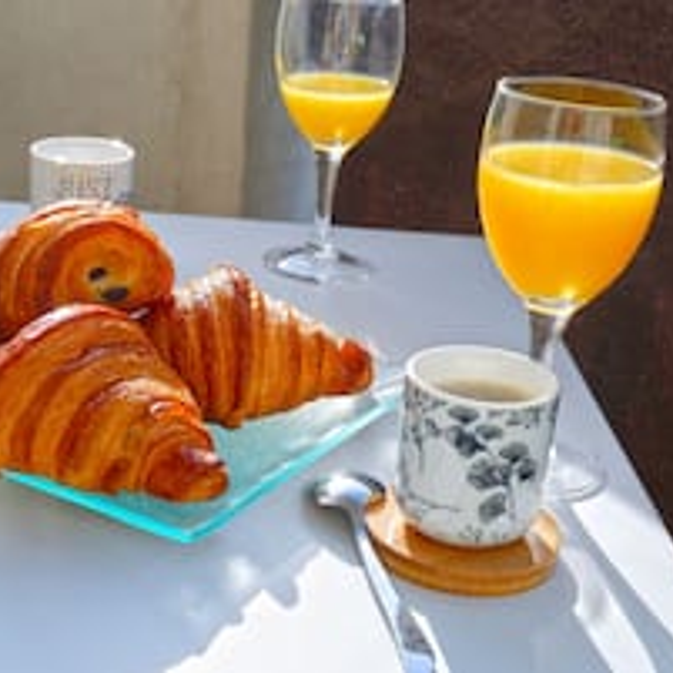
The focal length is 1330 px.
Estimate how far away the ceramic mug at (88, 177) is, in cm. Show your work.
Endpoints: (28, 173), (134, 168)
True span ≈ 7.5 cm
Span in the image = sqrt((134 - 28)^2 + (173 - 168)^2) = 106 px
Depth = focal length * true span / span in the image = 1330 * 7.5 / 106 = 94.1 cm
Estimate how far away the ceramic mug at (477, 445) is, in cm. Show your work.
Endpoints: (474, 344), (474, 548)
True span ≈ 9.3 cm
Span in the image = 548 - 344 = 204 px
Depth = focal length * true span / span in the image = 1330 * 9.3 / 204 = 60.6 cm
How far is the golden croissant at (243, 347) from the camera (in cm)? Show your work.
Endpoints: (215, 267), (307, 404)
True span ≈ 8.5 cm
Span in the image = sqrt((307 - 215)^2 + (404 - 267)^2) = 165 px
Depth = focal length * true span / span in the image = 1330 * 8.5 / 165 = 68.5 cm
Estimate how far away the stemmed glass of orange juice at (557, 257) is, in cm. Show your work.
Endpoints: (634, 87), (552, 500)
True span ≈ 22.5 cm
Span in the image = sqrt((634 - 552)^2 + (500 - 87)^2) = 421 px
Depth = focal length * true span / span in the image = 1330 * 22.5 / 421 = 71.1 cm
